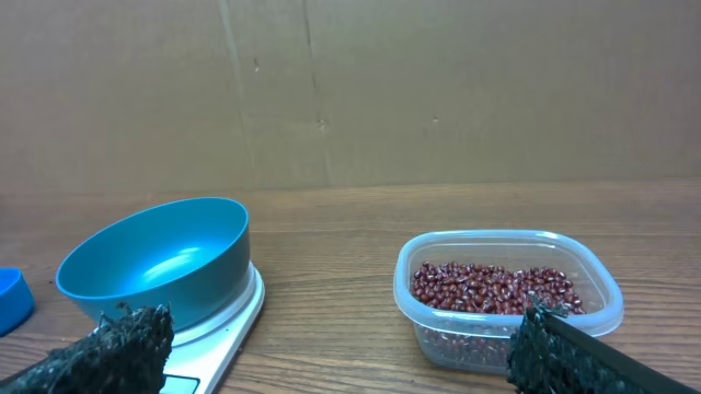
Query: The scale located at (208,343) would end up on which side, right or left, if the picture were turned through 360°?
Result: left
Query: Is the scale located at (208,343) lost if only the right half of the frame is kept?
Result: yes
